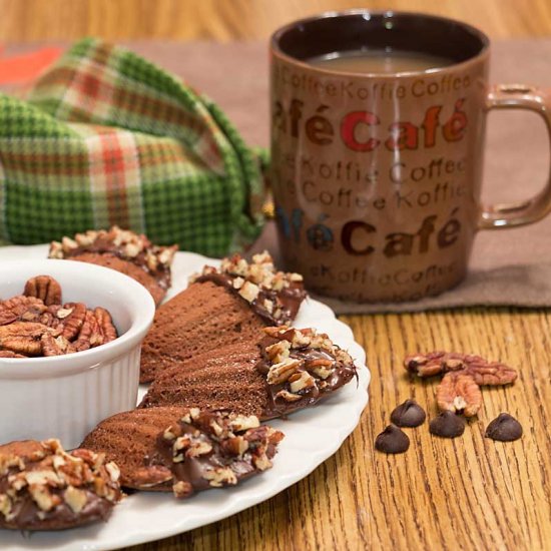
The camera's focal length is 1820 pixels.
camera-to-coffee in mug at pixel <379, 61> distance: 0.74m
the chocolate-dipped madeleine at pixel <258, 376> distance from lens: 0.62m
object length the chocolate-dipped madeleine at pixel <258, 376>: 0.07m
